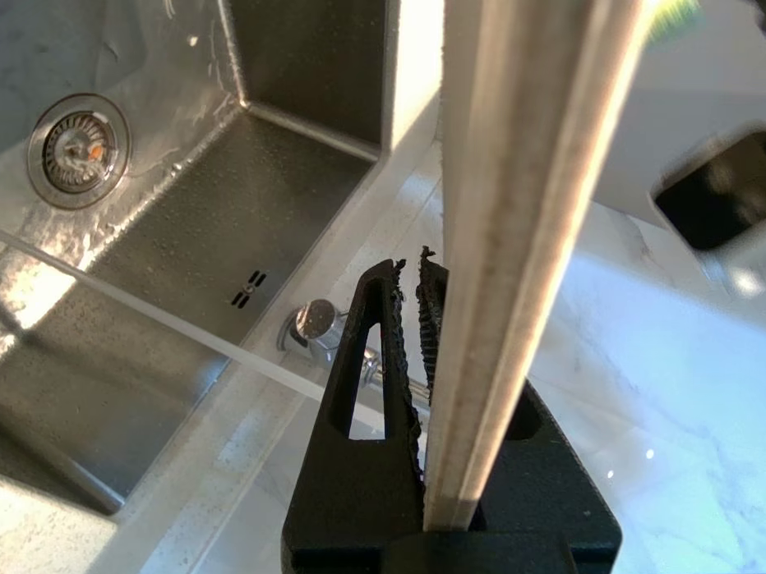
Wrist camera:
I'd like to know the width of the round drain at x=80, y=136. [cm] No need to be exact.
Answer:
Around 10 cm
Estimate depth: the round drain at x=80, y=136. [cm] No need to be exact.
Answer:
Around 47 cm
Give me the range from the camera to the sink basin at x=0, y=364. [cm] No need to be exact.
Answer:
Around 48 cm
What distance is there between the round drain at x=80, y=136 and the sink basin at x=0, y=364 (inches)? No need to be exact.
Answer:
Around 9 in
